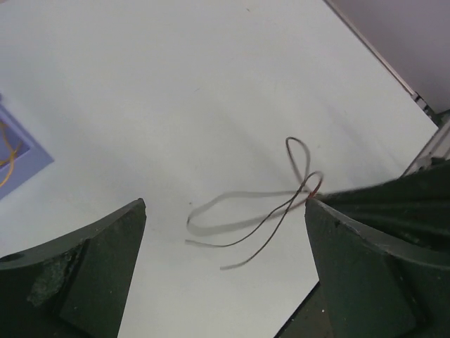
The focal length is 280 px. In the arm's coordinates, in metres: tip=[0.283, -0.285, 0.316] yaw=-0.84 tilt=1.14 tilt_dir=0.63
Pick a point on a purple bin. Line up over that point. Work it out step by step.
Purple bin: pixel (31, 158)
Where the gripper would land: (183, 228)
Error right in the image ~ -0.207 m
Error up in the image ~ 0.086 m
Image right, in the arm's axes = (cos(yaw), sin(yaw)) = (cos(-0.84), sin(-0.84)) = (0.667, -0.745)
Image up, in the arm's axes = (-sin(yaw), cos(yaw)) = (0.745, 0.667)
Move = error right * image right + error up * image up = -0.207 * (0.667, -0.745) + 0.086 * (0.745, 0.667) = (-0.074, 0.212) m
Goal = tip + move = (0.283, -0.285) + (-0.074, 0.212) = (0.209, -0.073) m
Length of the move = sqrt((-0.074)**2 + 0.212**2) = 0.225 m
Lined up to begin with (within 0.02 m)? 0.225 >= 0.02, so no
